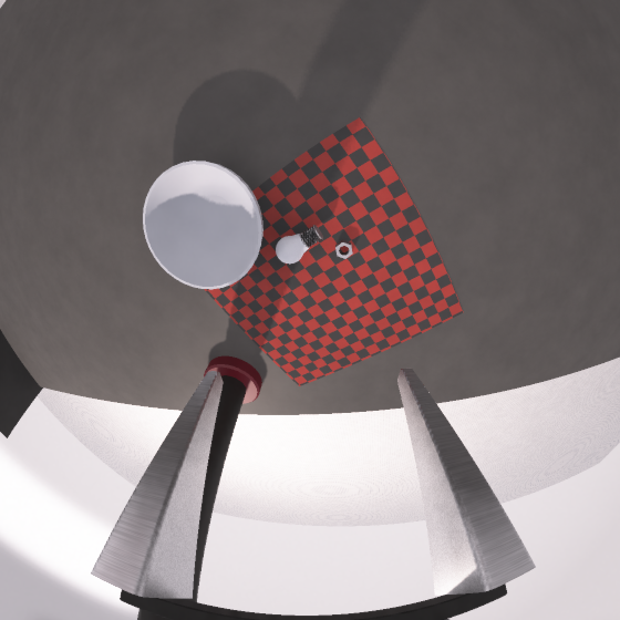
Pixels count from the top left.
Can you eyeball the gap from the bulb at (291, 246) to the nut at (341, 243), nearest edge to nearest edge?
Approximately 1.7 cm

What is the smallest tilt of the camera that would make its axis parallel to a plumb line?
Approximately 34 degrees

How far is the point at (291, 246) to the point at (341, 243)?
Approximately 5.0 cm

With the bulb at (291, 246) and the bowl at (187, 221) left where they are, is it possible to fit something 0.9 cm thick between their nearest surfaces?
Yes

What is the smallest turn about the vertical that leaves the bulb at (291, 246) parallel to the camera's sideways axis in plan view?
Approximately 34 degrees

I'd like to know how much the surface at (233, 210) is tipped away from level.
Approximately 2 degrees

